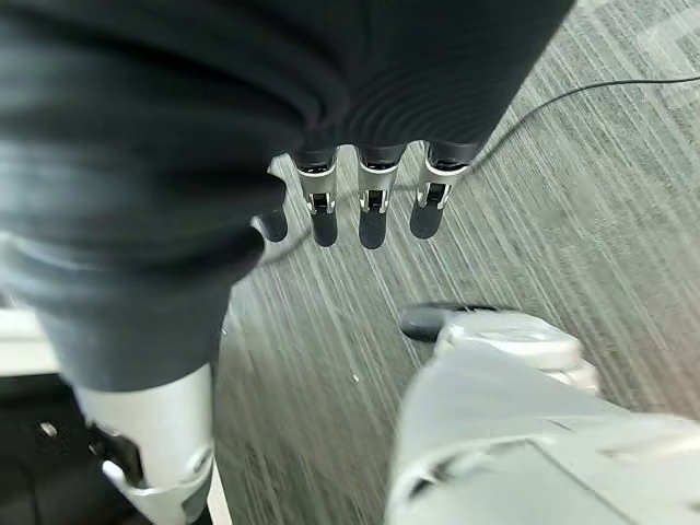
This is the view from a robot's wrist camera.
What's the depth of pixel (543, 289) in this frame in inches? 22.3
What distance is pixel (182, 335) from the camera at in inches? 2.6
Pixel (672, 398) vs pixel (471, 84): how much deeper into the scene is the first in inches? 17.2
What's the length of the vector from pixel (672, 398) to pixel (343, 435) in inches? 20.2
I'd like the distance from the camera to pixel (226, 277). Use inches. 2.7
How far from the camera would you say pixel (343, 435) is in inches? 25.2
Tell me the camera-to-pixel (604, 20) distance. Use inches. 22.6
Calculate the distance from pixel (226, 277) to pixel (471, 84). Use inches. 2.5
